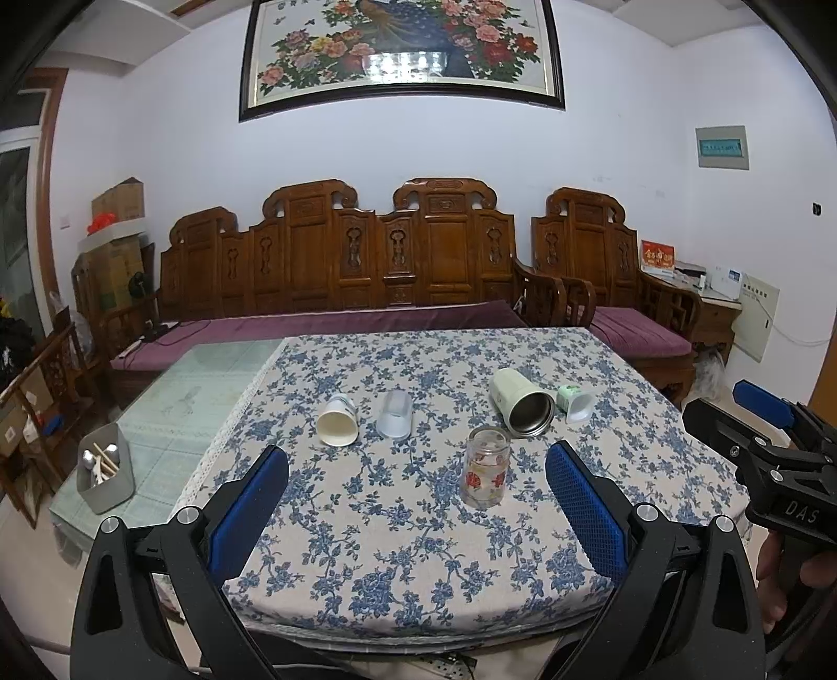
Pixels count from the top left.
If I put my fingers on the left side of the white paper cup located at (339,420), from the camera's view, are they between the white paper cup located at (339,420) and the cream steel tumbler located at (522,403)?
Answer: no
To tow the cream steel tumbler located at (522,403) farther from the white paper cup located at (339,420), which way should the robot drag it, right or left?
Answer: right
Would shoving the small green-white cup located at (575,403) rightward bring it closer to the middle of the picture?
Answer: no
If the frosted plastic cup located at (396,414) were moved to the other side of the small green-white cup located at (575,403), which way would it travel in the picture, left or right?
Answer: right
